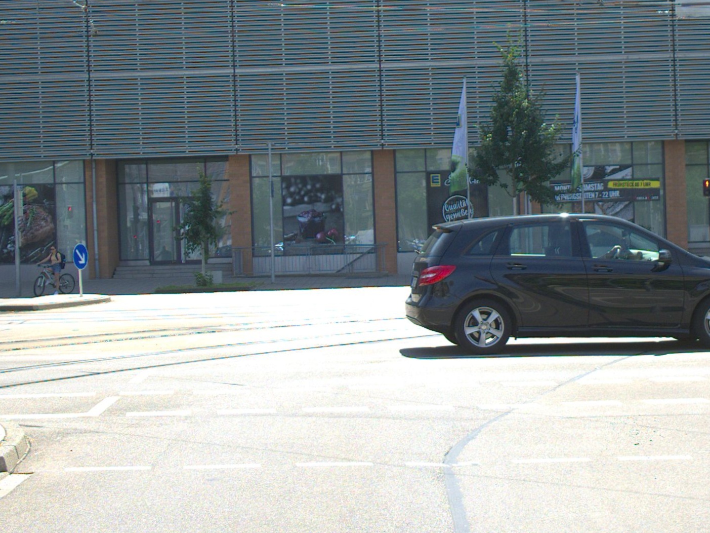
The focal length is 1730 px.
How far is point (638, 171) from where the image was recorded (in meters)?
63.7

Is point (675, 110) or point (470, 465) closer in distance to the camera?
point (470, 465)

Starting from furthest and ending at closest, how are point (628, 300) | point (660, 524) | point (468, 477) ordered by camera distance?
point (628, 300) > point (468, 477) > point (660, 524)

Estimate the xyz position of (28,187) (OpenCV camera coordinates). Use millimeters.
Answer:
(-12199, -2943, 64931)

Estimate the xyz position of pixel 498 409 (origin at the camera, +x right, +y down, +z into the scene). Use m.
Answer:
(1.17, 1.15, 14.04)

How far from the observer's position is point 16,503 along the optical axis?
9.57 meters

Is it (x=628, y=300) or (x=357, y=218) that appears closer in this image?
(x=628, y=300)

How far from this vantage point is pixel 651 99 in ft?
206

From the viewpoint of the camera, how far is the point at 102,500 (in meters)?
9.73

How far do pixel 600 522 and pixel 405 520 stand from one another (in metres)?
1.01

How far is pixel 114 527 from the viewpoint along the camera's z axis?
8.82 meters

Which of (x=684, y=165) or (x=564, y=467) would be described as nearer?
(x=564, y=467)

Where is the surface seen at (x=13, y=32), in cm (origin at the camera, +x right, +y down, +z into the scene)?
(-1259, -856, 6419)

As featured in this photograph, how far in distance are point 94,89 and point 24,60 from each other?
9.14ft

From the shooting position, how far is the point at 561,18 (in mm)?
63133

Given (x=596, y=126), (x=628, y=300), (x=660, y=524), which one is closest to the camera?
(x=660, y=524)

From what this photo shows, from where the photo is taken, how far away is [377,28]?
63487mm

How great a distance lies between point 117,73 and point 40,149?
13.1 feet

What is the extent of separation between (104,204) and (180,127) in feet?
13.4

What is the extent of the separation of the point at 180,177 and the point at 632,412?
2121 inches

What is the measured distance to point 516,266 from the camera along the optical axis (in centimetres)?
1908

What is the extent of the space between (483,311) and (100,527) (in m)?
10.8

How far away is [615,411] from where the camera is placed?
45.3 feet
